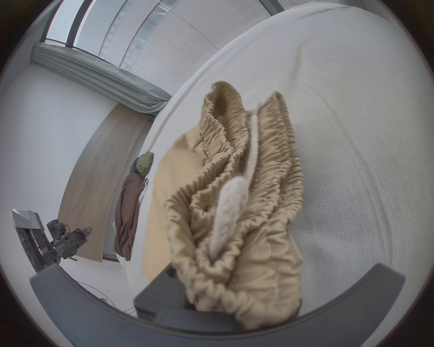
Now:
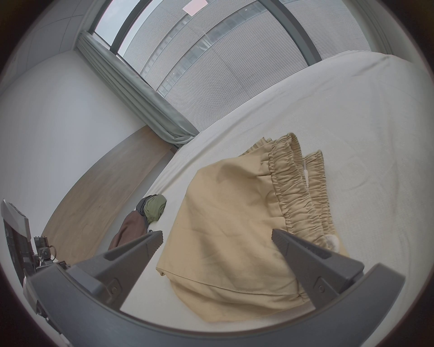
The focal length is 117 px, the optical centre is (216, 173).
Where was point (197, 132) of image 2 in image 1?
[170, 96]
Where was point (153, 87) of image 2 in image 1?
[116, 65]
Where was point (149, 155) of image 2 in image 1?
[129, 130]
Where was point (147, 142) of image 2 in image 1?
[124, 118]
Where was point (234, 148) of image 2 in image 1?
[198, 92]
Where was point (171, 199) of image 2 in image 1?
[157, 149]
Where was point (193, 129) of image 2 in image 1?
[165, 94]
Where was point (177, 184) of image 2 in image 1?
[160, 138]
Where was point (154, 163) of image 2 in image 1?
[136, 136]
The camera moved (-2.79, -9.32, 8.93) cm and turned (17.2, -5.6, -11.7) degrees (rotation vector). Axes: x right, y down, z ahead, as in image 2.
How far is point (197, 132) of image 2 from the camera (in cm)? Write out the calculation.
Match in image 1: (170, 96)
Lens distortion: too large to triangulate
Depth ~ 122.2 cm
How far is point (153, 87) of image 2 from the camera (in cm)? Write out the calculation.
Match in image 1: (116, 65)
Lens distortion: too large to triangulate
Depth ~ 97.0 cm
